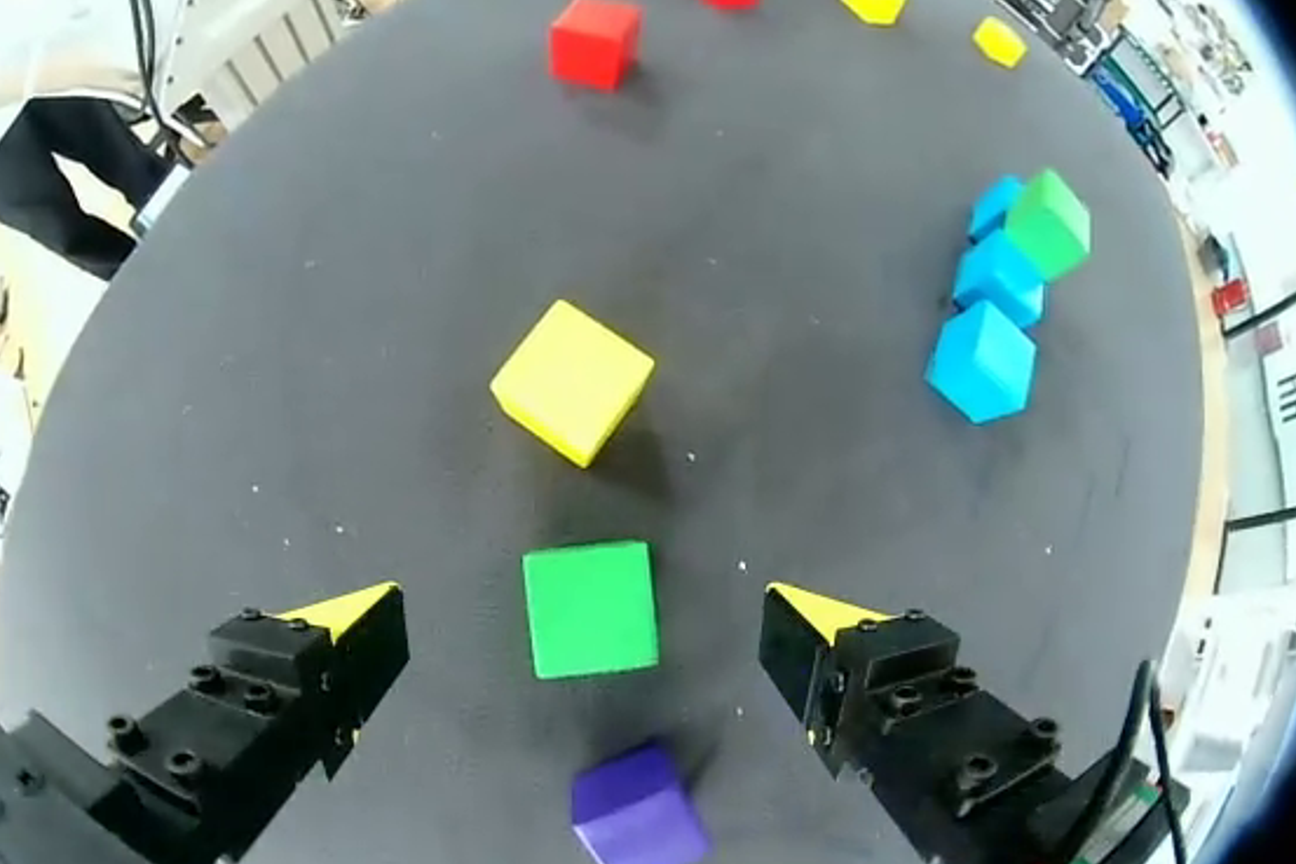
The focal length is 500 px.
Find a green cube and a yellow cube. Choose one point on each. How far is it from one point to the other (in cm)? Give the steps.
Green cube: pixel (594, 624), depth ≈ 10.8 cm
Yellow cube: pixel (573, 378), depth ≈ 12.0 cm
Gap across the image ≈ 5.8 cm
Depth gap = 12.0 - 10.8 = 1.2 cm
Straight-line distance = sqrt(gap across the image^2 + depth gap^2) = sqrt(5.8^2 + 1.2^2) = 5.9 cm
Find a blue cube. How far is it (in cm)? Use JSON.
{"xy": [978, 371], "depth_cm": 13.2}
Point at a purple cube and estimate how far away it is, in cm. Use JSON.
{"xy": [636, 820], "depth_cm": 9.6}
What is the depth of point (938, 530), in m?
0.145
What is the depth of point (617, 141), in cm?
17.2
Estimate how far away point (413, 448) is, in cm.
14.5
